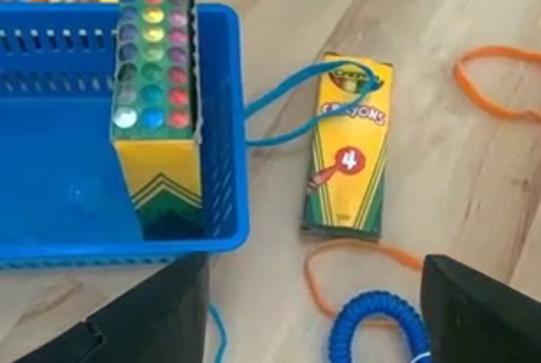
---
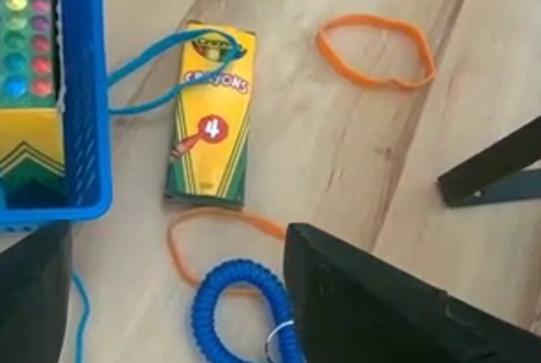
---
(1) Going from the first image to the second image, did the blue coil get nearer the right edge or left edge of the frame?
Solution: left edge
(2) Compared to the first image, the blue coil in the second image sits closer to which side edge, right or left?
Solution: left
